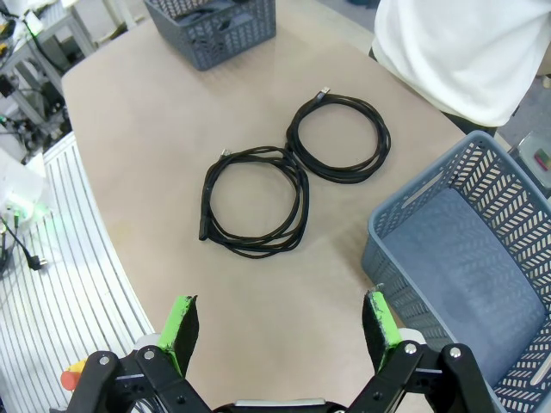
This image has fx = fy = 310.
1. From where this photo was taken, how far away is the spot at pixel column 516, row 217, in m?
0.337 m.
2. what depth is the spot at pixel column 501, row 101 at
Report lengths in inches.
16.6 in.
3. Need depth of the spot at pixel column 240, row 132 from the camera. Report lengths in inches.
20.3 in.
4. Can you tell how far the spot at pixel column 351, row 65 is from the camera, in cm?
56.3 cm.
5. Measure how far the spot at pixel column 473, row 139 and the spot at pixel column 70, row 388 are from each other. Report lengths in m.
0.730 m.
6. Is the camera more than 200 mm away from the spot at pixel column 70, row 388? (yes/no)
Yes.
